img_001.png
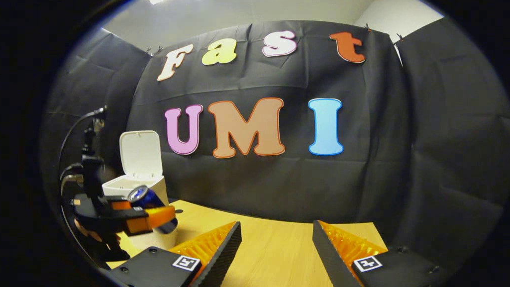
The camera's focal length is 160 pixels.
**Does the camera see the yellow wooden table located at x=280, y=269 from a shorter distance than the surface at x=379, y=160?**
yes

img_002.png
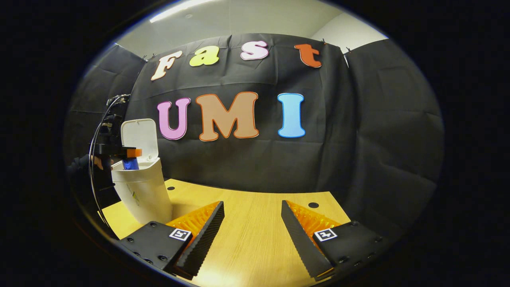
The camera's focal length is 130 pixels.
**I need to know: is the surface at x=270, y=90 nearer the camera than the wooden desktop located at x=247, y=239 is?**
no

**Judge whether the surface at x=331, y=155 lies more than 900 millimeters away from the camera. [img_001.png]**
no

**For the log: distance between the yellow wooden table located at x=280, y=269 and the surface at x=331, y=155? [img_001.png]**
558 millimeters or so.

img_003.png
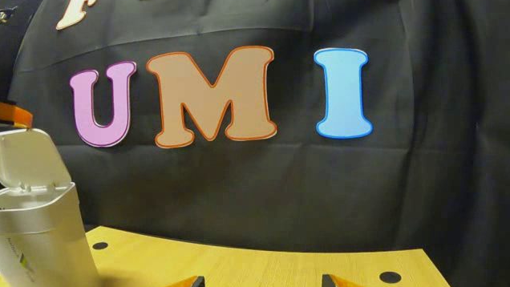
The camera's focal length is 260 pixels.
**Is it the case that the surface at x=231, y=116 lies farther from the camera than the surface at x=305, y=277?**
yes

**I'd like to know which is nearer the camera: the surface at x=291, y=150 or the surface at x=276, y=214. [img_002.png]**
The closer one is the surface at x=276, y=214.

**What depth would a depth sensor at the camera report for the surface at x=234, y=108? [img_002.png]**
Around 696 millimeters.

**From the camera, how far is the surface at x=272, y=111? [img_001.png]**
Approximately 741 millimeters.

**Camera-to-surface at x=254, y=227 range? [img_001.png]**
It's about 619 millimeters away.

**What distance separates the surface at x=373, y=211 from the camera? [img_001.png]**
About 586 millimeters.

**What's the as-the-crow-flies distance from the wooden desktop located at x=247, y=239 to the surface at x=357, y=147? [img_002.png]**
Roughly 877 millimeters.

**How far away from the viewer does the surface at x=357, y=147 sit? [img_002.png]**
Estimated at 663 millimeters.

